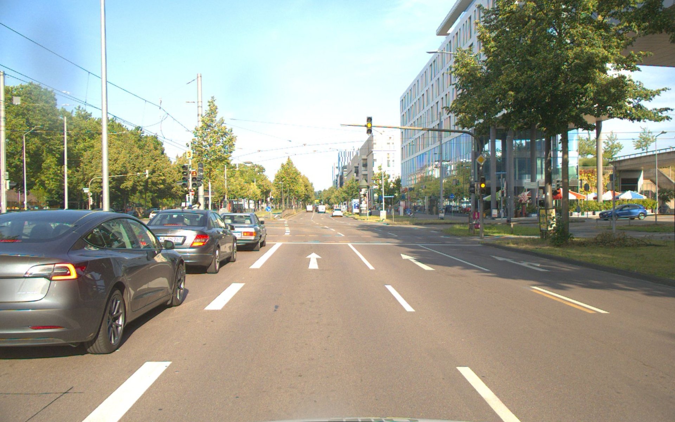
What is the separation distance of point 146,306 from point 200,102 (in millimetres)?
27764

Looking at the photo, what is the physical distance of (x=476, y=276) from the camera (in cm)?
1301

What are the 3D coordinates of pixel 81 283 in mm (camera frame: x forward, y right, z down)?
(5294, -2436, 671)

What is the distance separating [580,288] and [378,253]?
876cm

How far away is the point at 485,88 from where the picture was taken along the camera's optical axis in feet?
75.0

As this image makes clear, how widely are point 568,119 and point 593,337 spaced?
14.9 m

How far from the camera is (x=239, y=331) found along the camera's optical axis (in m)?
7.09

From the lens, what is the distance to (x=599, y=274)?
1397 cm

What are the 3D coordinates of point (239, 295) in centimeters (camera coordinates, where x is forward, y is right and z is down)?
(985, -180, 146)

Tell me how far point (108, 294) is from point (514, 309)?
587 cm

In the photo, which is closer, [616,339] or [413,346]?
[413,346]

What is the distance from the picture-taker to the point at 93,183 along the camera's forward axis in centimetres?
7652

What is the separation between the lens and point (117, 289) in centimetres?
623

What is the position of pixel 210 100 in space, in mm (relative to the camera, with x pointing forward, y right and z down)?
(31429, -7332, -5655)

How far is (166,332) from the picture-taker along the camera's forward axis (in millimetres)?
6940

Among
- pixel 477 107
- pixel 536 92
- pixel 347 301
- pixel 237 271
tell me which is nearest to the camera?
pixel 347 301

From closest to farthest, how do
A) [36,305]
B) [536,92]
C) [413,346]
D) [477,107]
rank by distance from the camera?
[36,305] → [413,346] → [536,92] → [477,107]

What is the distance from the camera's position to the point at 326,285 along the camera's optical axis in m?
11.4

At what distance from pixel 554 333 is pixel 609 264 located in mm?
9132

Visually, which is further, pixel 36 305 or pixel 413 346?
pixel 413 346

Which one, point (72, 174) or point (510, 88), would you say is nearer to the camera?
point (510, 88)

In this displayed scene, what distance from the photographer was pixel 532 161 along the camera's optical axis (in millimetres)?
66610

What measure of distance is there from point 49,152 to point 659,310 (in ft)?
247
